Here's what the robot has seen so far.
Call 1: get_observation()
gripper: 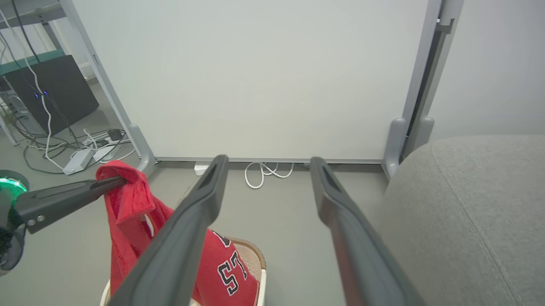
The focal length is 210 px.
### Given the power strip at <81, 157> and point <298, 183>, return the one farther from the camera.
The power strip at <81, 157>.

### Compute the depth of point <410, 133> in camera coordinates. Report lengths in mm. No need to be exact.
649 mm.

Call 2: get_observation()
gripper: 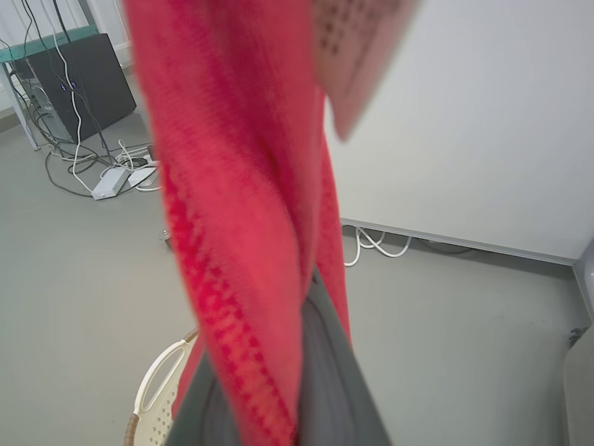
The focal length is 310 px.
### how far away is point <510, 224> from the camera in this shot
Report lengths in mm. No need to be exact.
617 mm.

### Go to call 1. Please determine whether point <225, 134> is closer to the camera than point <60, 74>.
Yes.

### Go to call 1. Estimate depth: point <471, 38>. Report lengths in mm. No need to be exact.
470 mm.

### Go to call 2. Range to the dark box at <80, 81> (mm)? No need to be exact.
1509 mm.

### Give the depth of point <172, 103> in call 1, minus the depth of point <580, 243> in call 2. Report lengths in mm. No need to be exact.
140 mm.

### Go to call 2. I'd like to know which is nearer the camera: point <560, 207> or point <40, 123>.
Point <560, 207>.

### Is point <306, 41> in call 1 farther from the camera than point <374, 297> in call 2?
No.

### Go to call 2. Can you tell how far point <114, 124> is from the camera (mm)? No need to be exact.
1809 mm.

